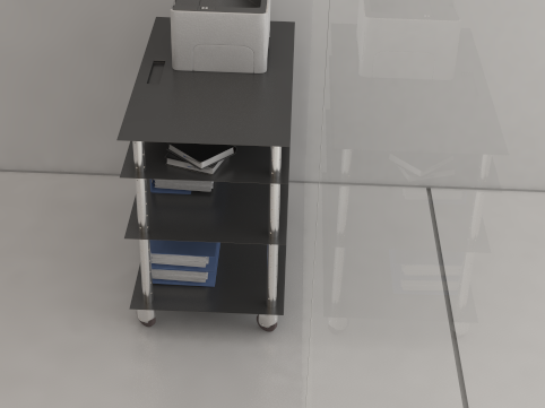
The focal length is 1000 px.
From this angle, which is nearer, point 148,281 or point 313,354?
point 313,354

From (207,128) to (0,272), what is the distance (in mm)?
1243

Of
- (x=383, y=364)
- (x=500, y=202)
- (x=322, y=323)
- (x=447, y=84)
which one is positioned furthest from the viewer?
(x=322, y=323)

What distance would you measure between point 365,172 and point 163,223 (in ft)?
8.80

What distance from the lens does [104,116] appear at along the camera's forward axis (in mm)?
4499

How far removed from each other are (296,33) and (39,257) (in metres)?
1.43

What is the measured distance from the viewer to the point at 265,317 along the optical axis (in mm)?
3740

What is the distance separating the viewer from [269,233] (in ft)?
11.6

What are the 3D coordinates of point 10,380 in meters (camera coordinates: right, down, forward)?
(-0.93, 0.62, 3.56)

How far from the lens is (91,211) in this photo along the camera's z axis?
442 cm

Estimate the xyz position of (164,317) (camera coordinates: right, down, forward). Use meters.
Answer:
(-0.41, 0.43, 3.85)

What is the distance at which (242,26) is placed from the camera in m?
3.59

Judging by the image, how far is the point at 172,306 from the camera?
3698mm

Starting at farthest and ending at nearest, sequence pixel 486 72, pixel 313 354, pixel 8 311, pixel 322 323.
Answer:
pixel 8 311 → pixel 313 354 → pixel 322 323 → pixel 486 72

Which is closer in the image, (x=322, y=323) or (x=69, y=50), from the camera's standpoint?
(x=322, y=323)

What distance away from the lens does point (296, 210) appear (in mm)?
4464

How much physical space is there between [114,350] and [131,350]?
0.06 metres

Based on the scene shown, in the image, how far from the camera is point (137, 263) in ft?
13.5

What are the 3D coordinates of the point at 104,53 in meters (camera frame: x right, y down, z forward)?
(-0.72, -0.65, 4.32)

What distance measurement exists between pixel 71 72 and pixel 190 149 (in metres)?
1.22

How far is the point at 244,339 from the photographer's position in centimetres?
376

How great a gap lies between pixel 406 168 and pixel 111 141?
13.3ft
